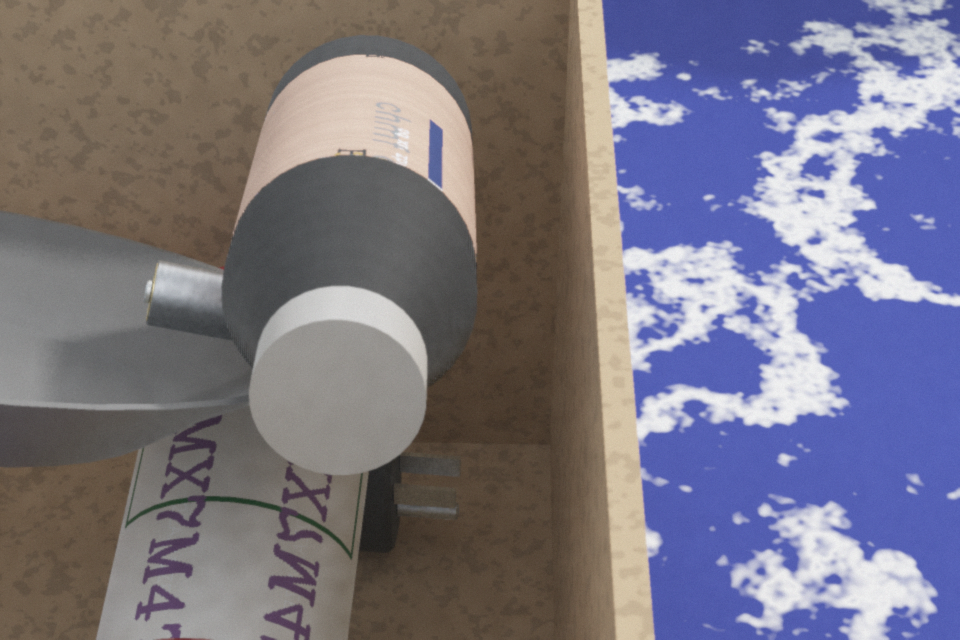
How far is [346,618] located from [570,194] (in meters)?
0.112

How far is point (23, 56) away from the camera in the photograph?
454mm

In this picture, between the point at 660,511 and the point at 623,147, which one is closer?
the point at 660,511

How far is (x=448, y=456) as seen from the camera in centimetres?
48.8

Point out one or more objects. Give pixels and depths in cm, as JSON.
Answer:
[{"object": "bottle", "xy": [354, 252], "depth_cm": 31.4}]

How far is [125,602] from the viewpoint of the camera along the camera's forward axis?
0.391 metres

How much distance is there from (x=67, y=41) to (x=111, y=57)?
0.012 m

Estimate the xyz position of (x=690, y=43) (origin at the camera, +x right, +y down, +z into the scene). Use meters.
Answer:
(0.087, -0.114, 0.733)

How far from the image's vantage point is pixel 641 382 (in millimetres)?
560

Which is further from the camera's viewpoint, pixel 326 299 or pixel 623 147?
pixel 623 147

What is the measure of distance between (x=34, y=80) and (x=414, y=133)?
0.146 metres

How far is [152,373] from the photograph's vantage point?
16.01 inches

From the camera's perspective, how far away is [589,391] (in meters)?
0.328

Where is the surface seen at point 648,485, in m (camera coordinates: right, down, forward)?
(0.050, 0.049, 0.523)

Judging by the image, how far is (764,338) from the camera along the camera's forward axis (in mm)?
579

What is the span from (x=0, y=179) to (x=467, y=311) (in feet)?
0.640

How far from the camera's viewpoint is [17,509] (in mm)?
508

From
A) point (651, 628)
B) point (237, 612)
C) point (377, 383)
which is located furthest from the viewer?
point (237, 612)
